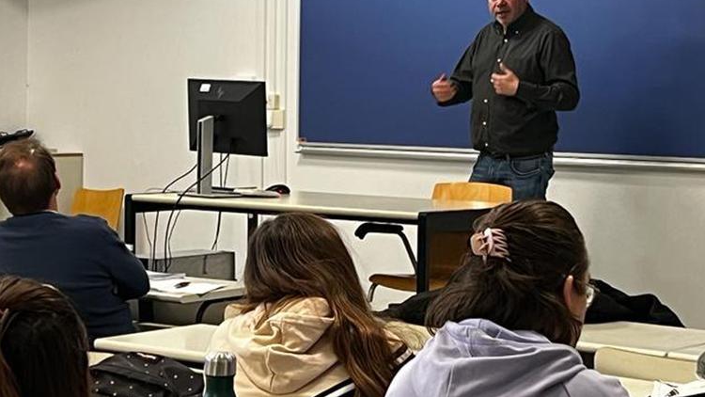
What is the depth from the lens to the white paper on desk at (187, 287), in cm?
475.0
